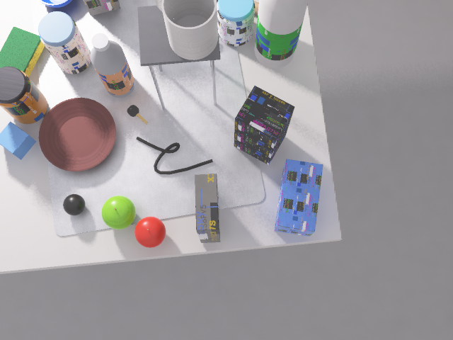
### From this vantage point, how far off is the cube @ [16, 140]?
approximately 1155 millimeters

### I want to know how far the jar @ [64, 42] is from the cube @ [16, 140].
approximately 220 millimeters

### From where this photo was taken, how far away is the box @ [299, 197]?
approximately 1100 millimeters

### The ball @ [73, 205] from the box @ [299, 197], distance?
approximately 435 millimeters

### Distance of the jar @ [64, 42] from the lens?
approximately 1106 millimeters

